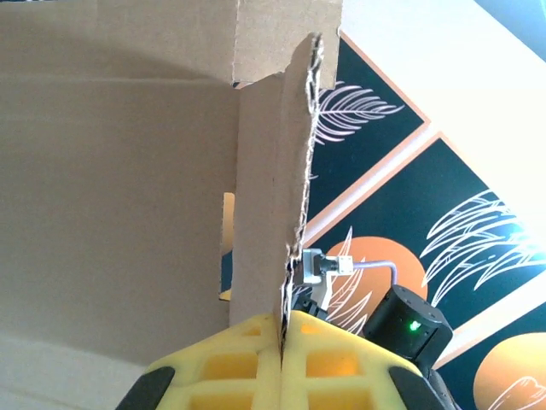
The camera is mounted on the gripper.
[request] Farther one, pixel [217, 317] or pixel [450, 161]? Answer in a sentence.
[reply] Ranking pixel [217, 317] and pixel [450, 161] by depth, the farther comes out as pixel [450, 161].
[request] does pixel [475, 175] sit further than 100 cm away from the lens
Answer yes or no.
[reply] no
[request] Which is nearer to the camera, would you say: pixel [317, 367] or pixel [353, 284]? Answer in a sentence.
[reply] When pixel [317, 367] and pixel [353, 284] are compared by distance to the camera, the closer is pixel [317, 367].
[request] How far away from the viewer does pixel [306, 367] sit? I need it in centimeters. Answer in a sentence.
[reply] Pixel [306, 367] sits 6.8 cm from the camera.
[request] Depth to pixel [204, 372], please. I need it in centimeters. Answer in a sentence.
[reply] The depth of pixel [204, 372] is 6.6 cm.
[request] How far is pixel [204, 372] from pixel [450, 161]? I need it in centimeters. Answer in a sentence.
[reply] In the real scene, pixel [204, 372] and pixel [450, 161] are separated by 72.2 cm, point to point.
